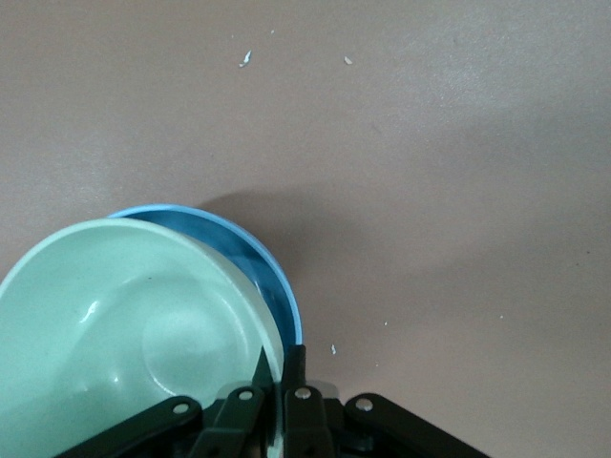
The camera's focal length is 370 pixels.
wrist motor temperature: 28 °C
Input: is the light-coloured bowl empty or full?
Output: empty
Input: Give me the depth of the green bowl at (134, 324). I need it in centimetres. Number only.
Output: 18.4
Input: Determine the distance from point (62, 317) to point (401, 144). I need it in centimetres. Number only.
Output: 19.1
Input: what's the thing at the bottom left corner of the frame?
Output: It's a pale green bowl.
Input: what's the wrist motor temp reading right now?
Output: The wrist motor is at 28 °C.
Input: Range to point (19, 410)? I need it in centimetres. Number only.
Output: 14.8
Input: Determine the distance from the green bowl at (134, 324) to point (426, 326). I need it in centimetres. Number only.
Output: 16.7
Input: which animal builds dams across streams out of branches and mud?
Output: Beavers build dams out of branches and mud.
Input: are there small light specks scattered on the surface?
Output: Yes, a few small pale flecks are on it.
